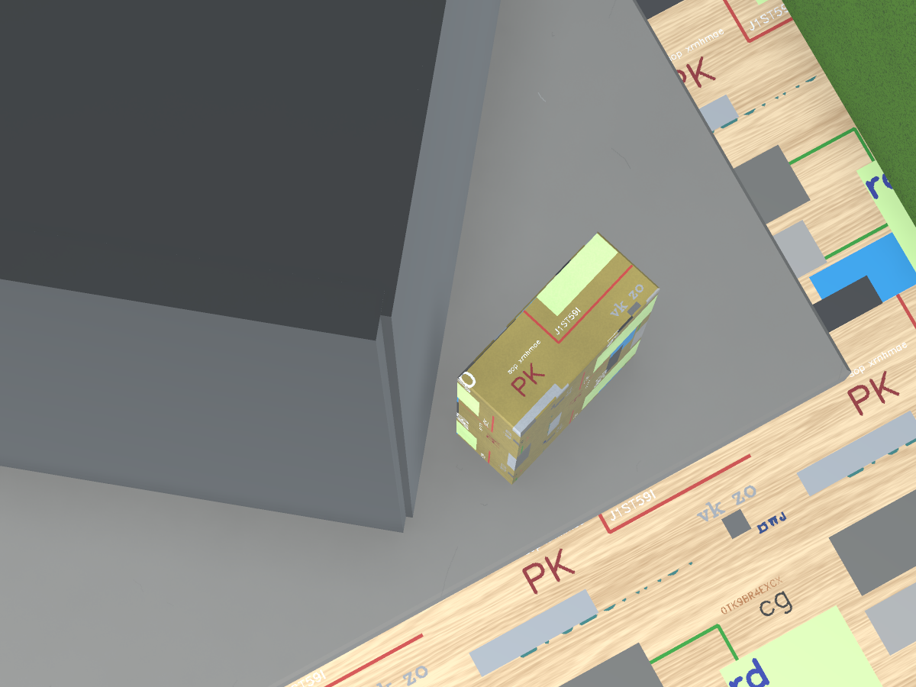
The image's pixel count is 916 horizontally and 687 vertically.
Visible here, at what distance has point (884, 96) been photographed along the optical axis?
6.523 ft

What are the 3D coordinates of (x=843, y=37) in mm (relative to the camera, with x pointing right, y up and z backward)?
(281, 223, -2009)

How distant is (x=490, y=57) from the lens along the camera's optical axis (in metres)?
1.442

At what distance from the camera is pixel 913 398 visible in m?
2.062

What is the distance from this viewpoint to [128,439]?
3.994 feet

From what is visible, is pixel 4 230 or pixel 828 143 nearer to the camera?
pixel 4 230

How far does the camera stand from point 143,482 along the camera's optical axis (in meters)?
1.375

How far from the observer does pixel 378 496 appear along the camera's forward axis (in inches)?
50.06

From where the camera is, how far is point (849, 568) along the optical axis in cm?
203.9

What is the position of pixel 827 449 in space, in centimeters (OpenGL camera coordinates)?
(27.5, -7.9, -205.5)

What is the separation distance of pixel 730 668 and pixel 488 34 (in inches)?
31.64

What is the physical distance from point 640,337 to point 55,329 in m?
0.476

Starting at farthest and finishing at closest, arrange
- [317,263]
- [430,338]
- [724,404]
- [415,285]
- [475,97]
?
[724,404]
[475,97]
[430,338]
[415,285]
[317,263]

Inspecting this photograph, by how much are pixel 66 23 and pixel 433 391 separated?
55.6 cm

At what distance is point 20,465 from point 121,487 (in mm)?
53

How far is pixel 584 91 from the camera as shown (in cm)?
144.9

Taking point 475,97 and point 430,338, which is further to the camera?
point 475,97
